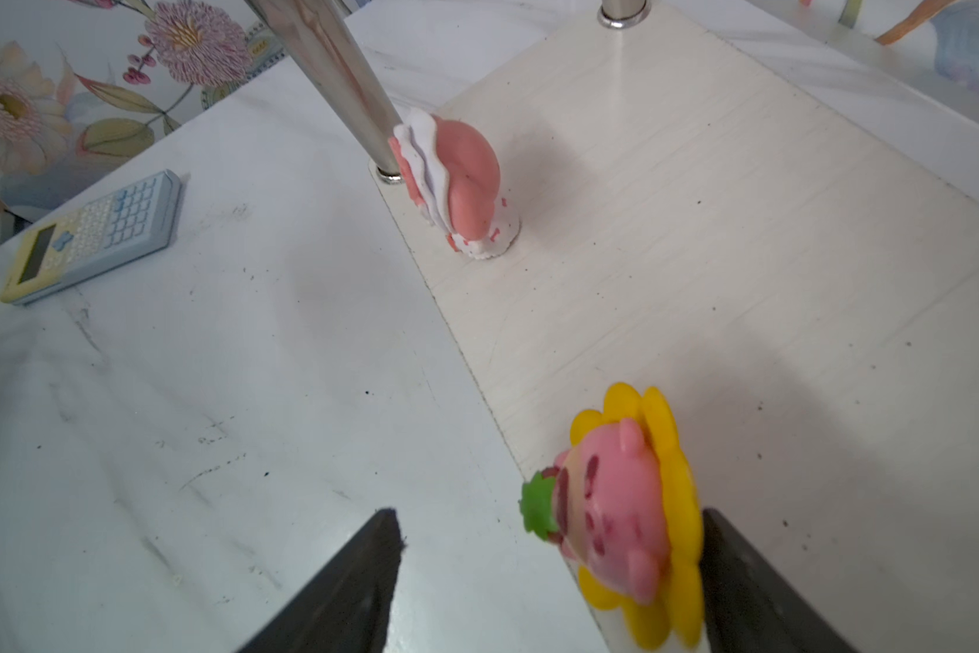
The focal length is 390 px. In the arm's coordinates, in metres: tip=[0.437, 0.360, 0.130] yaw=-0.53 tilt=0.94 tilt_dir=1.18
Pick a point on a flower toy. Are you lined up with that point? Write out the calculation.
Flower toy: at (628, 508)
Where the gripper would land if lowered straight down: (552, 534)
Offset right in the picture ~ 0.020 m
Offset up in the picture ~ 0.006 m
Picture right, in the arm's axes = (cos(yaw), sin(yaw)) = (cos(-0.53), sin(-0.53)) = (0.863, -0.506)
Picture up, in the arm's axes = (-sin(yaw), cos(yaw)) = (0.506, 0.863)
Move = offset right * picture right + offset up * picture up = 0.020 * (0.863, -0.506) + 0.006 * (0.506, 0.863) = (0.020, -0.005) m
Target = tip + move = (0.437, 0.360) + (0.020, -0.005) = (0.457, 0.355) m
Distance to move = sqrt(0.020**2 + (-0.005)**2) = 0.021 m
Lined up (within 0.02 m)? 0.021 >= 0.02, so no
